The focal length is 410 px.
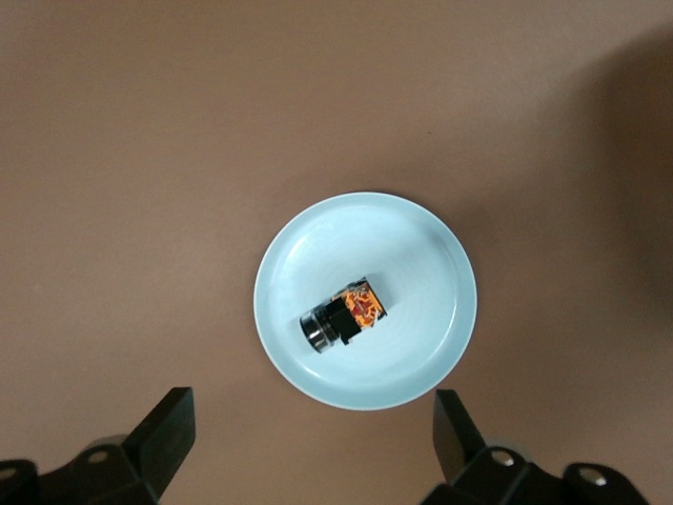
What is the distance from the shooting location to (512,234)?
34.9 centimetres

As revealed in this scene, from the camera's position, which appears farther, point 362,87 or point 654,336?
point 654,336

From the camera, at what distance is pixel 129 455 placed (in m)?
0.110

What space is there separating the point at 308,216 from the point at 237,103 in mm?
111

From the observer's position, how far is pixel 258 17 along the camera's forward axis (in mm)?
328

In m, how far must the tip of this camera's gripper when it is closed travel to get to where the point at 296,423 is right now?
0.230

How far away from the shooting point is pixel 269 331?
0.350 metres

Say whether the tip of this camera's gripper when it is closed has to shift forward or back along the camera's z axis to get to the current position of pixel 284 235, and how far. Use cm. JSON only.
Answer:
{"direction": "forward", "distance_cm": 17.2}

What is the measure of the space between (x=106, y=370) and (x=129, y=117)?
226 millimetres

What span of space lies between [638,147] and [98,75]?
455 mm

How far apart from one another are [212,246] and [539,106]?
0.982ft

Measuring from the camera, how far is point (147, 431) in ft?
0.384

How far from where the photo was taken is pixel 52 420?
37.6 cm

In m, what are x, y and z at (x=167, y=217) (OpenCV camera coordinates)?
(-0.148, -0.034, 0.350)

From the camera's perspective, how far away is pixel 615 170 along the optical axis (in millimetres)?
340

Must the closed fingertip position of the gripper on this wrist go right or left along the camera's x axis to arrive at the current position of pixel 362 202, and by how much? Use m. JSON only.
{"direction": "right", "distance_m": 0.029}

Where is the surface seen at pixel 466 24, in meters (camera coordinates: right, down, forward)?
(0.102, -0.188, 0.327)

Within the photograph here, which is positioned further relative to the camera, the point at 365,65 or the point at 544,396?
the point at 544,396

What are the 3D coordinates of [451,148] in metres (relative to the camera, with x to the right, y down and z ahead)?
(0.093, -0.090, 0.340)

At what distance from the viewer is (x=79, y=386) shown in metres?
0.372

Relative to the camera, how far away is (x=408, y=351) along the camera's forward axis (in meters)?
0.358

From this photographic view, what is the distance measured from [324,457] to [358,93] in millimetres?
326

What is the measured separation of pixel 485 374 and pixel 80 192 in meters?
0.390

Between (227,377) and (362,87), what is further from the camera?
(227,377)

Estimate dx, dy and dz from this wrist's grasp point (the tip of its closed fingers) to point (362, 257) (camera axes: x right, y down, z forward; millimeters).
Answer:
(29, -62, 182)
